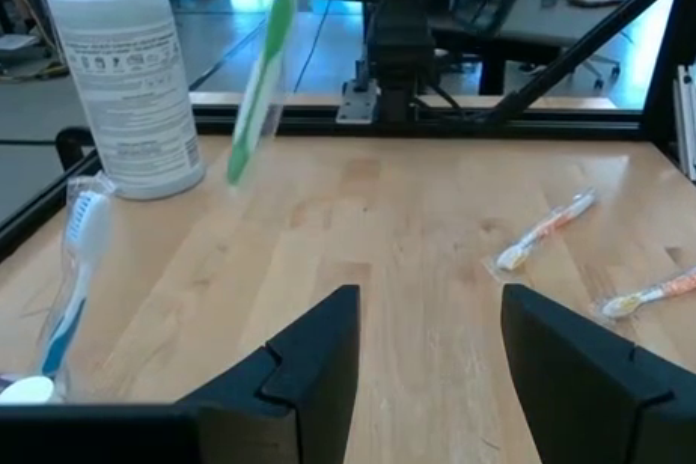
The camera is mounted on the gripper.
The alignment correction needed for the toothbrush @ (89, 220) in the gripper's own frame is 14 cm to the left and 2 cm down.
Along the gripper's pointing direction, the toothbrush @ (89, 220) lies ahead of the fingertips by 10 cm.
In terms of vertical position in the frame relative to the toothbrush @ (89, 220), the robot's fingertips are further down.
